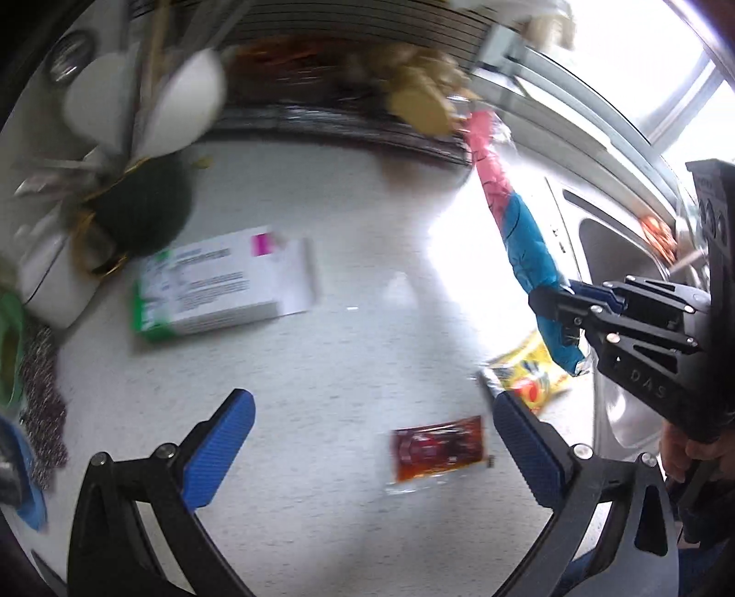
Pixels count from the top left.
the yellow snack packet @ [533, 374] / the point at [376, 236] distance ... 16 cm
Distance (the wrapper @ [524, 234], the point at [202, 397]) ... 21 cm
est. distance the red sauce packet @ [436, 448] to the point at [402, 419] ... 3 cm
